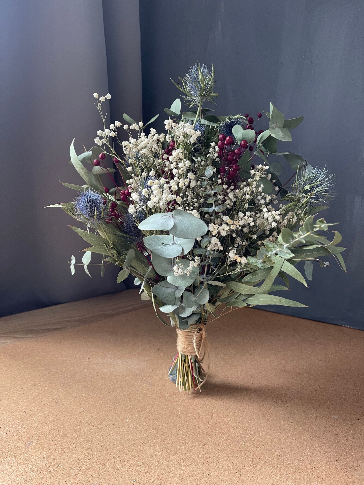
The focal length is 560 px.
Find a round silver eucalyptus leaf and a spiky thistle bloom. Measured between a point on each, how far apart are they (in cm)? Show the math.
Round silver eucalyptus leaf: pixel (163, 246), depth ≈ 57.5 cm
Spiky thistle bloom: pixel (310, 189), depth ≈ 60.7 cm
Difference across the image ≈ 17.1 cm
Depth difference = 60.7 − 57.5 = 3.2 cm
Total distance = √(difference across the image² + depth difference²) = √(17.1² + 3.2²) = 17.4 cm
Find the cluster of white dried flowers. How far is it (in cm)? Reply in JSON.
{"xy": [195, 187], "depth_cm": 59.8}
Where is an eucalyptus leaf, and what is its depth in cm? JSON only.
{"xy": [271, 300], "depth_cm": 60.8}
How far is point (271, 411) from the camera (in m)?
0.669
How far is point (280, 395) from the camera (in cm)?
70.2
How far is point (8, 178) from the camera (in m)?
0.903
